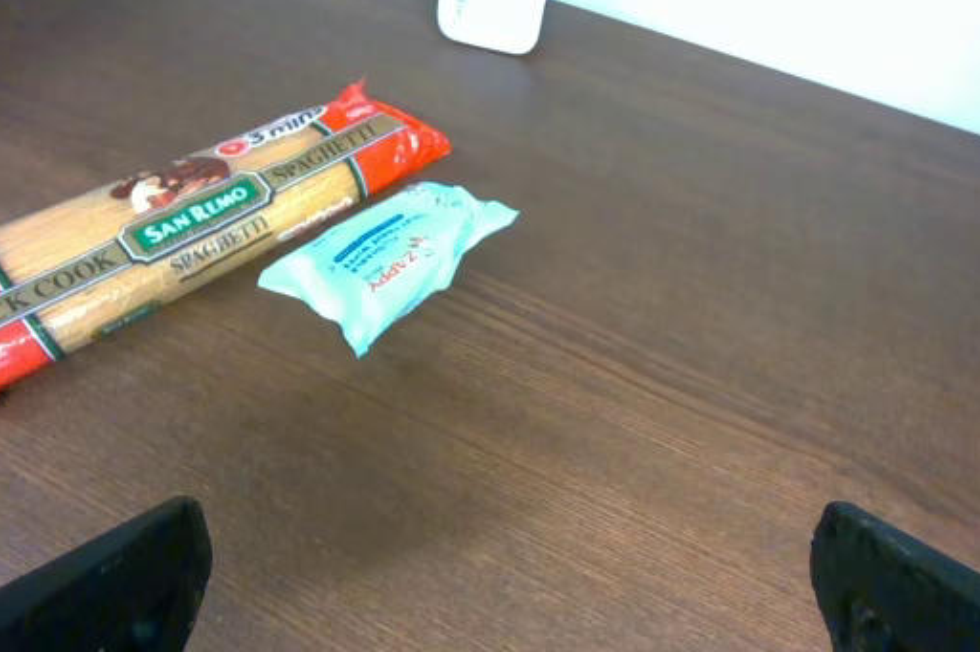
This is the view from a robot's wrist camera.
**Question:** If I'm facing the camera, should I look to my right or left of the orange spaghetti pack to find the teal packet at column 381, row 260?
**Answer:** Left

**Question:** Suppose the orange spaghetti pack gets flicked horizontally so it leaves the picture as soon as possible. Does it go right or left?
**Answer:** Left

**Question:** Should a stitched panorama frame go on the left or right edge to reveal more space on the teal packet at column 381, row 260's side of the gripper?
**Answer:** Left

